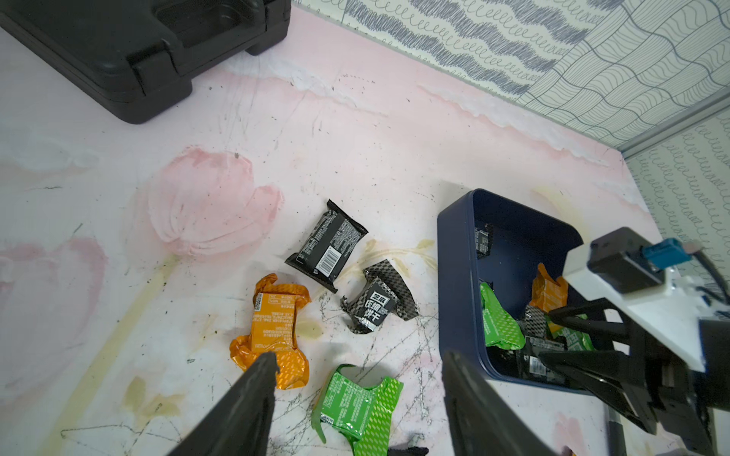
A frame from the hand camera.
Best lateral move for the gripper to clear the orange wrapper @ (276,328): right.
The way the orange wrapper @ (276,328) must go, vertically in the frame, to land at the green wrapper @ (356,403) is down.
